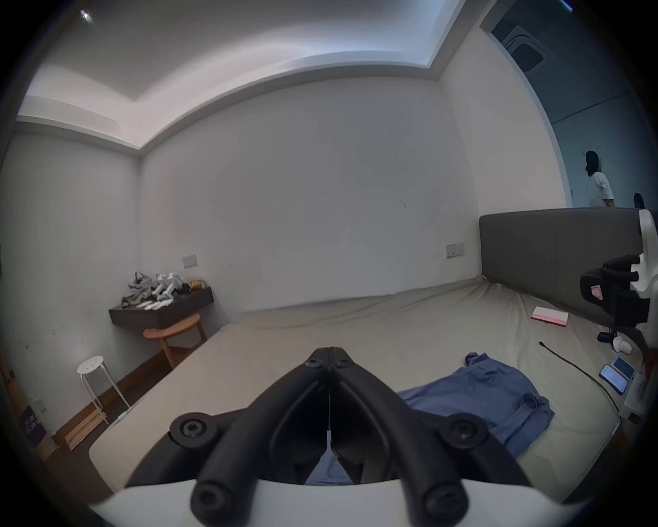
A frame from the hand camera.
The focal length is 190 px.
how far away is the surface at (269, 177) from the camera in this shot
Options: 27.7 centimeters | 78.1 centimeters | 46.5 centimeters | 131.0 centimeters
131.0 centimeters

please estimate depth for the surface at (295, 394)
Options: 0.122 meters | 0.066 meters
0.066 meters

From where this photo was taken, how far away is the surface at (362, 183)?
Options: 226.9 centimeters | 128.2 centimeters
128.2 centimeters

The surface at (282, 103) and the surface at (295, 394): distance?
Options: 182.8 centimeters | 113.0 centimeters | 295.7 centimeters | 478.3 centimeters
182.8 centimeters

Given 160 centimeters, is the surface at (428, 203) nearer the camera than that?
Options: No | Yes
Yes

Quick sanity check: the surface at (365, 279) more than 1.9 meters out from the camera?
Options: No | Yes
No

